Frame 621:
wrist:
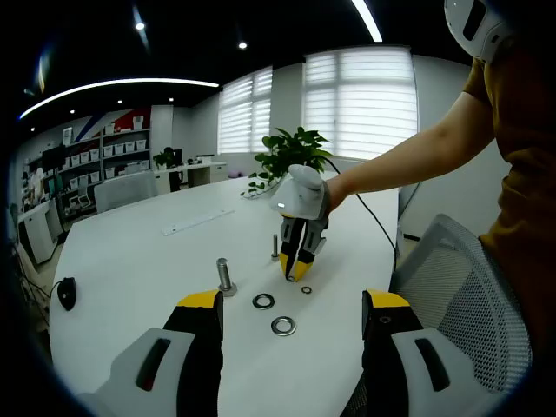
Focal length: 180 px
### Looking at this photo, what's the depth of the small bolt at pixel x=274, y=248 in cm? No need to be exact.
39 cm.

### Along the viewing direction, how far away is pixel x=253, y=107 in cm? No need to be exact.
328 cm.

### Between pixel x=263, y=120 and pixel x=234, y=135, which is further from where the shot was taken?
Pixel x=234, y=135.

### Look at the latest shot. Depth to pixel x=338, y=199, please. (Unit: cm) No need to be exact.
30 cm.

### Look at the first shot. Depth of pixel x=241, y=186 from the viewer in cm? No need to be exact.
116 cm.

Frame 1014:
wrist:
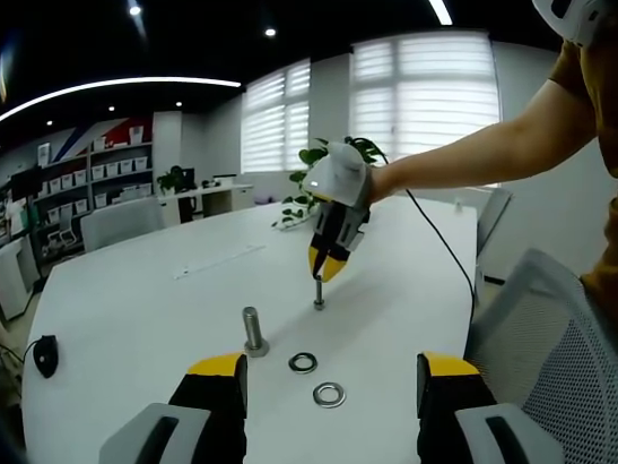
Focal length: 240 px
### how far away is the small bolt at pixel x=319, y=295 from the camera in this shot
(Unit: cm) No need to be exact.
39 cm.

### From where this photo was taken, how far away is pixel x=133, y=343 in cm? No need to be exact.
27 cm.

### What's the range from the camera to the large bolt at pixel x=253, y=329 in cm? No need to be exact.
27 cm.

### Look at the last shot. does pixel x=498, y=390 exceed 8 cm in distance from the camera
Yes.

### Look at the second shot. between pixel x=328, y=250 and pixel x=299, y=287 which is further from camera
Pixel x=299, y=287.

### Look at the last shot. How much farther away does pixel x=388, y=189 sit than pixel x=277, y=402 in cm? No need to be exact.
12 cm.

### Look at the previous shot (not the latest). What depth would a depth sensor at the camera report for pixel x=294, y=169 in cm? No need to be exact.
25 cm.

